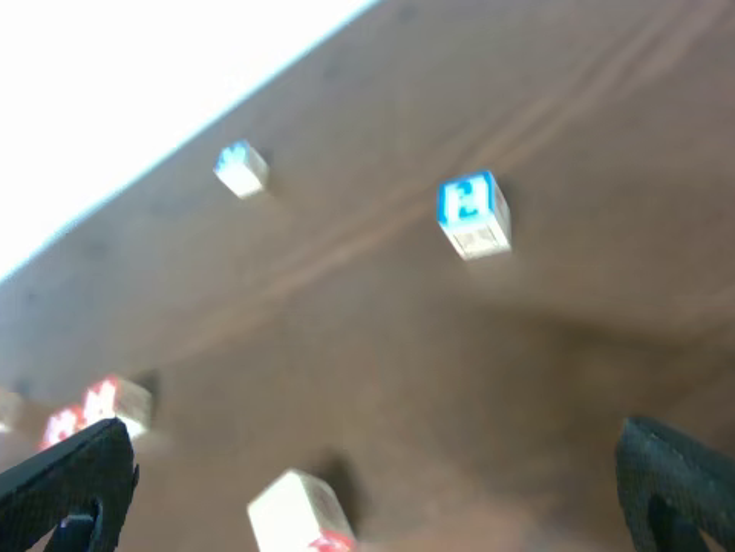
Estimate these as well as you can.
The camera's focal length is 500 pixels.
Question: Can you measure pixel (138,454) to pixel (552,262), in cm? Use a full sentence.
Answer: Pixel (552,262) lies at a distance from pixel (138,454) of about 28.9 cm.

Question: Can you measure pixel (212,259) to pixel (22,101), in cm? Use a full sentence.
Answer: Pixel (22,101) lies at a distance from pixel (212,259) of about 37.2 cm.

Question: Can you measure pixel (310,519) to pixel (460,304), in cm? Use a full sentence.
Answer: Pixel (460,304) lies at a distance from pixel (310,519) of about 12.7 cm.

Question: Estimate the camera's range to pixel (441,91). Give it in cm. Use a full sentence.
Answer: In camera coordinates, pixel (441,91) has a depth of 38.0 cm.

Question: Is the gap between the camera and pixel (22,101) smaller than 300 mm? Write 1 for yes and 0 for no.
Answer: 0

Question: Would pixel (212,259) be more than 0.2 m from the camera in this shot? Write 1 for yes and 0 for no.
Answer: 1

